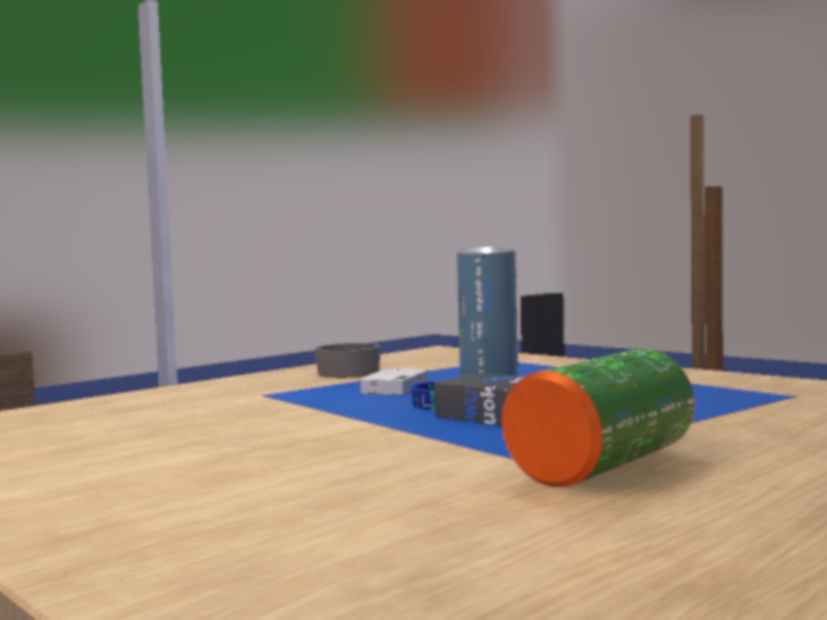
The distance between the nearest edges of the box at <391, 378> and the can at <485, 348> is 5 cm.
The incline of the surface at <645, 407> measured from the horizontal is 76 degrees.
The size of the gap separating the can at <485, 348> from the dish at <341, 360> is 15 cm.
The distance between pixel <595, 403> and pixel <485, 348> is 29 cm.
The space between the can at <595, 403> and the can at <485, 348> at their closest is 18 cm.
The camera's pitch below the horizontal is 4 degrees.
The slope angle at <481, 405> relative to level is 90 degrees.
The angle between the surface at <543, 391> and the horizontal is 90 degrees.
